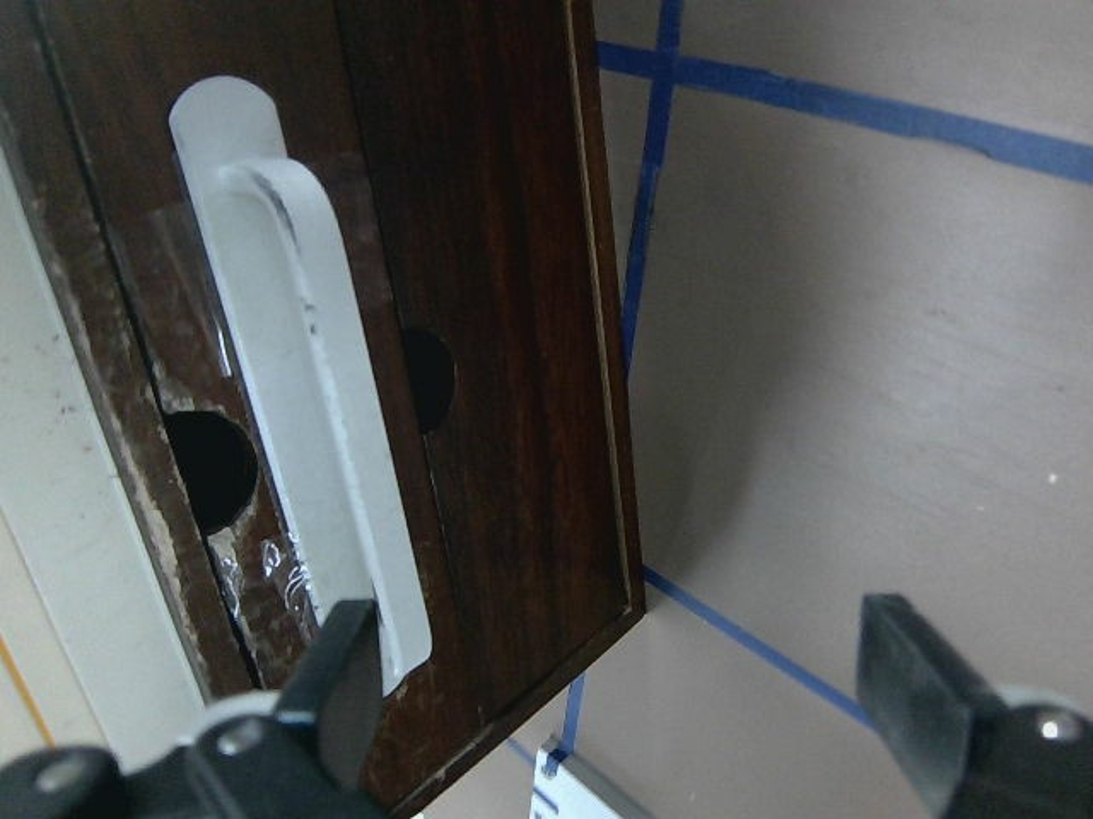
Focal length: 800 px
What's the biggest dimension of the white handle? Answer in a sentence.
Physically, the white handle is about 18.0 centimeters in length.
